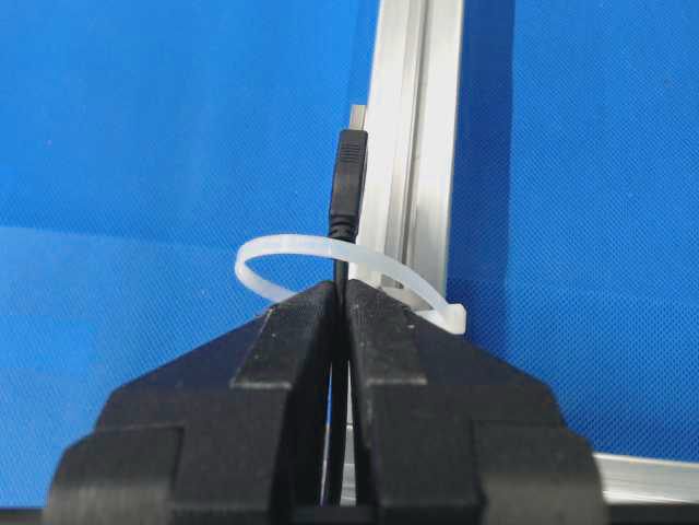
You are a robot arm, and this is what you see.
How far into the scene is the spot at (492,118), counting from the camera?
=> around 10.3 inches
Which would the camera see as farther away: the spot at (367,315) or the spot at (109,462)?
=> the spot at (367,315)
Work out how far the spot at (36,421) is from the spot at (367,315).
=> around 5.8 inches
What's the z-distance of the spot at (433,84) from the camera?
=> around 9.4 inches
